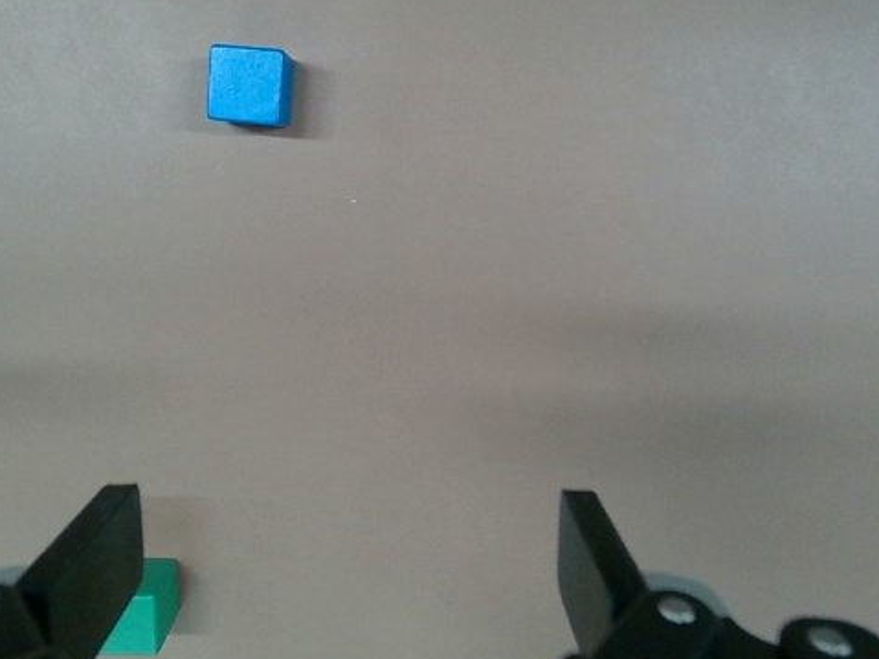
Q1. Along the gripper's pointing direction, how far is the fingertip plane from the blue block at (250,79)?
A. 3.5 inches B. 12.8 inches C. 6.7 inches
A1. B. 12.8 inches

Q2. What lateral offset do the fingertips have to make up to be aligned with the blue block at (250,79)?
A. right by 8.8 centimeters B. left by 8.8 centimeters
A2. B. left by 8.8 centimeters

